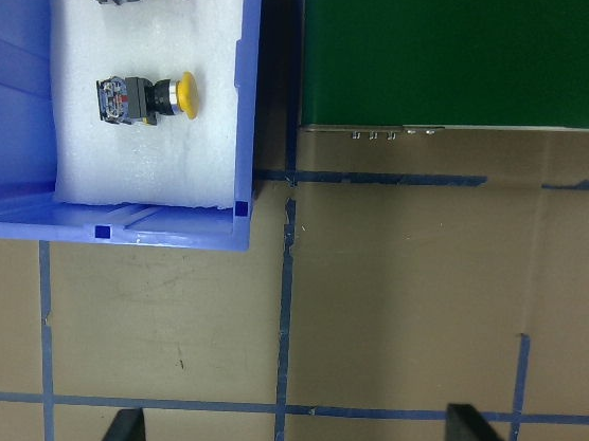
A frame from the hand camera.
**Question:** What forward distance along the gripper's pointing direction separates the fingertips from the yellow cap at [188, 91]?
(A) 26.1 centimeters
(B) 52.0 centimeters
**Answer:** (A) 26.1 centimeters

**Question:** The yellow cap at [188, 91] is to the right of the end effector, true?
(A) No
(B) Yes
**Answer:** (A) No

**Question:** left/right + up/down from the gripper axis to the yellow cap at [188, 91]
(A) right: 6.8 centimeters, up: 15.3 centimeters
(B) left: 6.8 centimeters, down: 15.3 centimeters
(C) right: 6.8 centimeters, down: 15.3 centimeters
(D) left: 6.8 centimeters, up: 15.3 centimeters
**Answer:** (D) left: 6.8 centimeters, up: 15.3 centimeters

